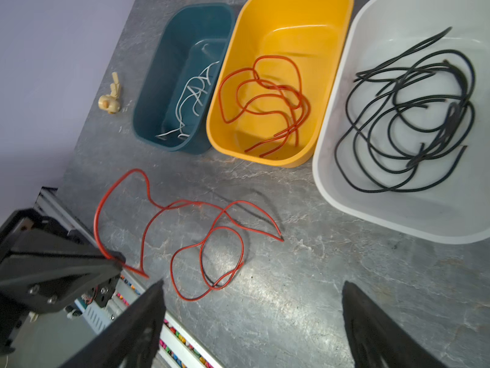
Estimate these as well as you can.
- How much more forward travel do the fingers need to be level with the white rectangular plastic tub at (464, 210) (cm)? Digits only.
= 10.8
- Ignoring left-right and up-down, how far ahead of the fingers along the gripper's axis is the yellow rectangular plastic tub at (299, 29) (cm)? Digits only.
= 33.9
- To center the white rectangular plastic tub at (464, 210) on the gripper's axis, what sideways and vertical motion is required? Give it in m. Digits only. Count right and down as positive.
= [0.217, 0.035]
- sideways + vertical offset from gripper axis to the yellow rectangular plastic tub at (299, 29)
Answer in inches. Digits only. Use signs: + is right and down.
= [3.2, -5.4]
